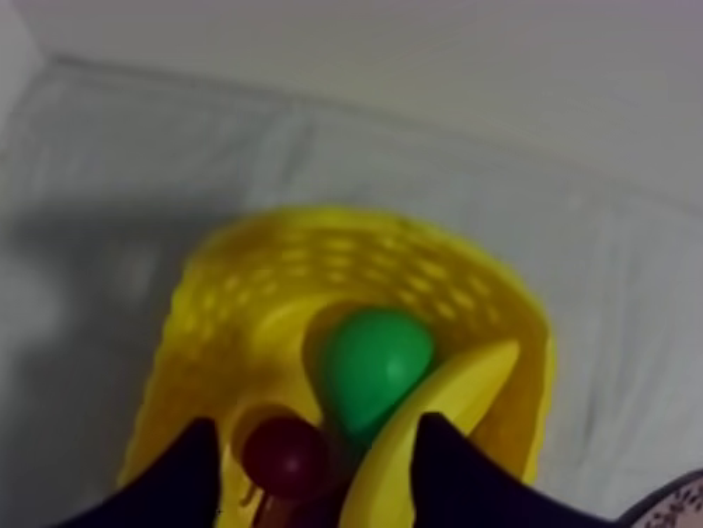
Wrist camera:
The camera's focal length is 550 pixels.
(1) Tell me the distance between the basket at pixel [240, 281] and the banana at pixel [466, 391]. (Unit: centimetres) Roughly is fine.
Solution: 14 centimeters
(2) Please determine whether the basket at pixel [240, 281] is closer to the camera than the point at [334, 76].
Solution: Yes
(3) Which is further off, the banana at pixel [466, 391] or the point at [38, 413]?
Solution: The point at [38, 413]
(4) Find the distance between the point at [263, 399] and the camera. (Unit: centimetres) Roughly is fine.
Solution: 33 centimeters
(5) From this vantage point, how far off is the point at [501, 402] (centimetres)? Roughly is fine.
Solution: 27 centimeters
